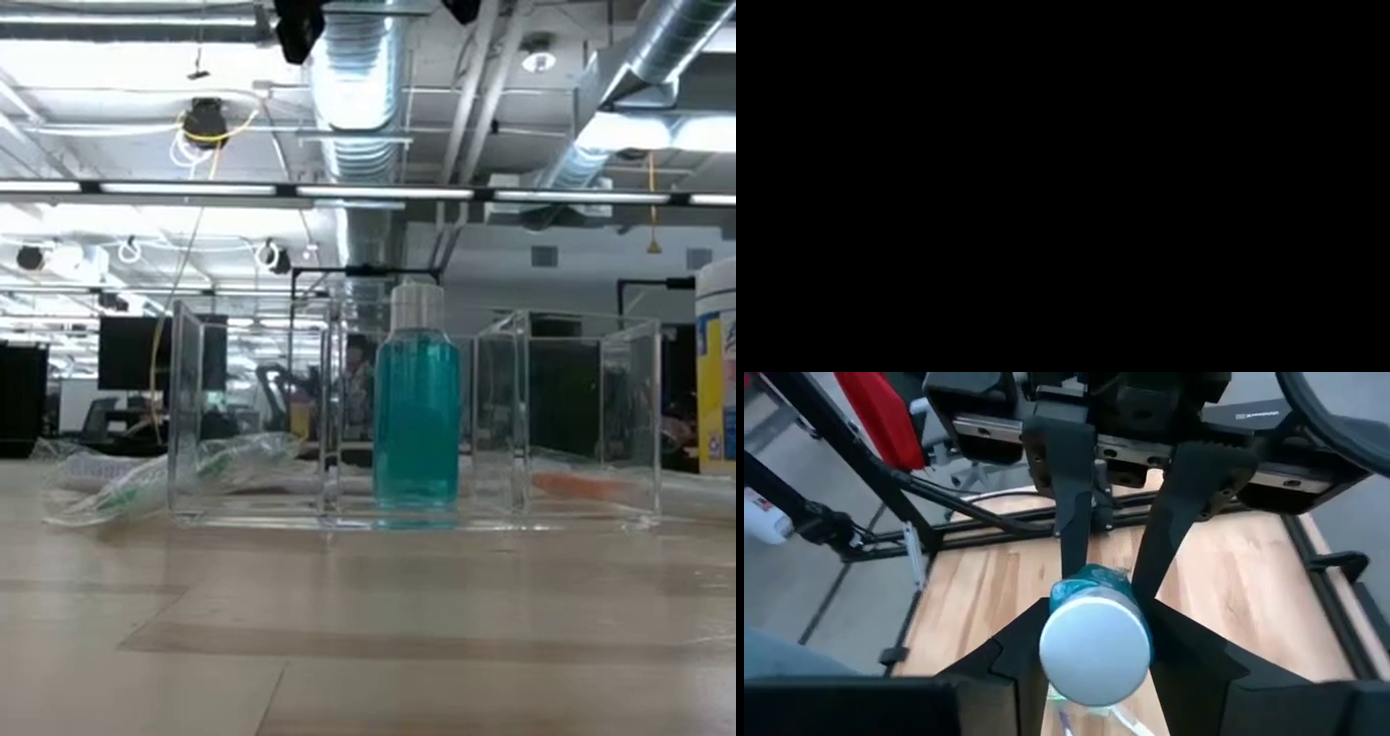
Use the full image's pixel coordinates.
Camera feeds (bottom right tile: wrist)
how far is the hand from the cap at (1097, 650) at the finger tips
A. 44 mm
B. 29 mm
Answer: A. 44 mm
